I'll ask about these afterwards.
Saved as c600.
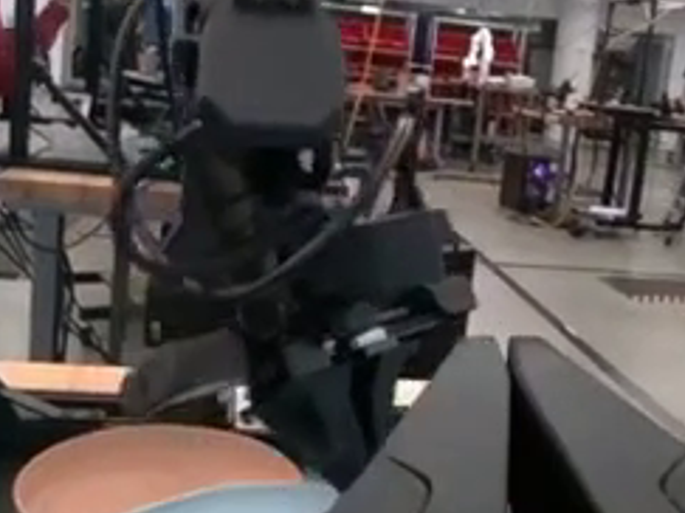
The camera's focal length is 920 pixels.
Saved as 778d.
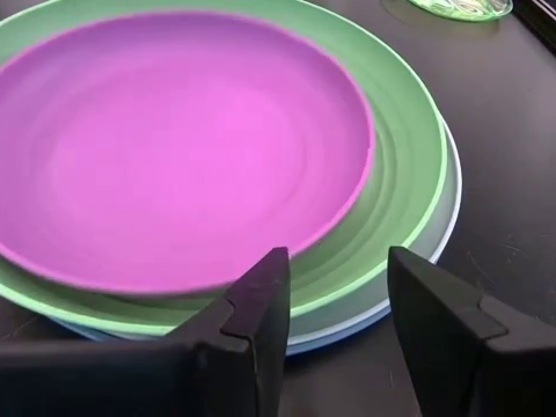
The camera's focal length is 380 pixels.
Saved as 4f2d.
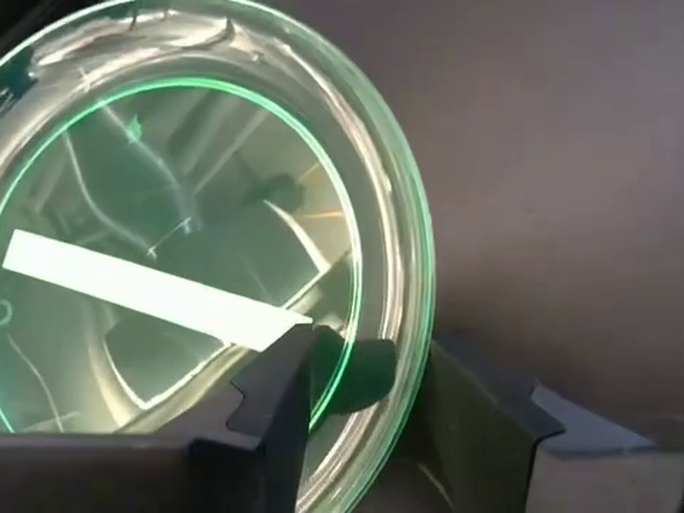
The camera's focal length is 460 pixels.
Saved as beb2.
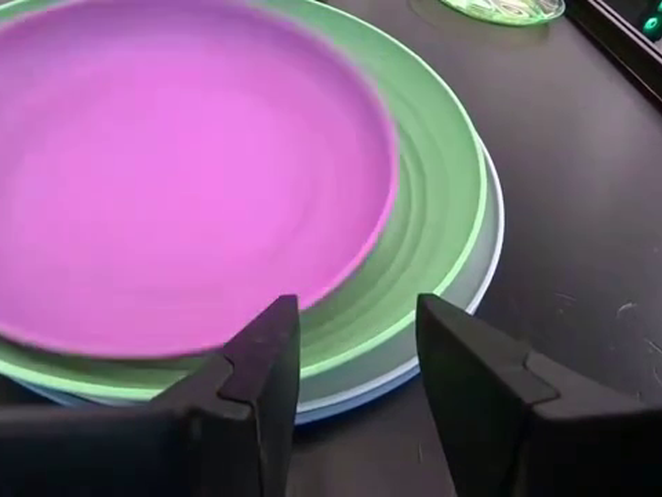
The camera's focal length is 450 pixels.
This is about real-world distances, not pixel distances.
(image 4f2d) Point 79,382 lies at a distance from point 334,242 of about 0.3ft.
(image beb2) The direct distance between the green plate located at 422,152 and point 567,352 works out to 0.4ft.
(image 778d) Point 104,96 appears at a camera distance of 0.7ft.
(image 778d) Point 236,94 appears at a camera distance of 0.8ft.
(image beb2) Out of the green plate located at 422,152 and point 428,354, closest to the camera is point 428,354.
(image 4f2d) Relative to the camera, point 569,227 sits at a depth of 0.4ft.
